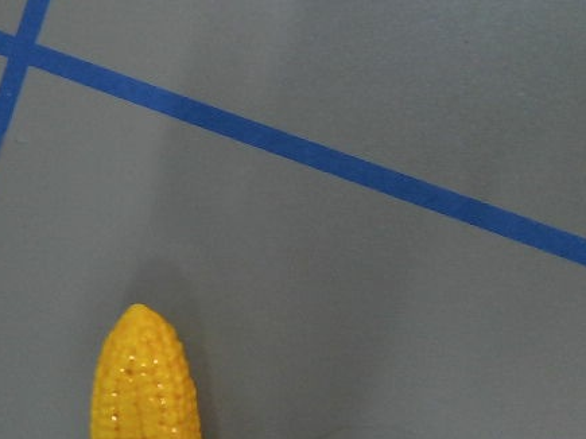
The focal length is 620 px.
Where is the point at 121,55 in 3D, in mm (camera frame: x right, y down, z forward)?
(-73, -70, 259)

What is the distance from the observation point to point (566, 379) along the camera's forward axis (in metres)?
0.258

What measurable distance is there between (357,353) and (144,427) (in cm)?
9.0

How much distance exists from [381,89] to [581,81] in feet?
0.250

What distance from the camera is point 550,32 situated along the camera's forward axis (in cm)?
24.8

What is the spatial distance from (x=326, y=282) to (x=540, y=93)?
113mm

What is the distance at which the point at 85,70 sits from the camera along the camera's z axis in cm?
26.0

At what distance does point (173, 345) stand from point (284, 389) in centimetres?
5.3

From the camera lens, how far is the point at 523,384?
0.850 ft

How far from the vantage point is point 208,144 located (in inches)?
10.22

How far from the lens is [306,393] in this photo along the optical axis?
0.868ft

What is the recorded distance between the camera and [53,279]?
0.268 m

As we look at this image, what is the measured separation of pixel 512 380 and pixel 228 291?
12.0 cm

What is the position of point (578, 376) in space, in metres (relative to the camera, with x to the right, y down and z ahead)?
(0.112, 0.062, 0.257)

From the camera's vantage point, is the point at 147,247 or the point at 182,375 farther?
the point at 147,247

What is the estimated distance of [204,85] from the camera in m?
0.258

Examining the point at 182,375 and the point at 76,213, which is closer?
the point at 182,375

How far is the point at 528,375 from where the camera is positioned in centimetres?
25.9

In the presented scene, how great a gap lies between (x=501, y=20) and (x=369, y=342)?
0.457 ft

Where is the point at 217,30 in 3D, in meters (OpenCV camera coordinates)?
(-0.032, -0.079, 0.256)
